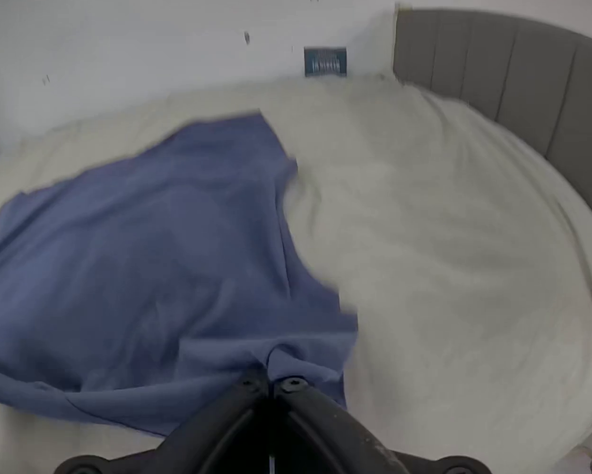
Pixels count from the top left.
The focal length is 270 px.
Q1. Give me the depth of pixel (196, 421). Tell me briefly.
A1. About 6.2 centimetres.

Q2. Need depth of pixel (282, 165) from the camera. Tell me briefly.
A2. About 36.0 centimetres.

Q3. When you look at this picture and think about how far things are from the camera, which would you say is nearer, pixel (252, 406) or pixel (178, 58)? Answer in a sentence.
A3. The closer one is pixel (252, 406).

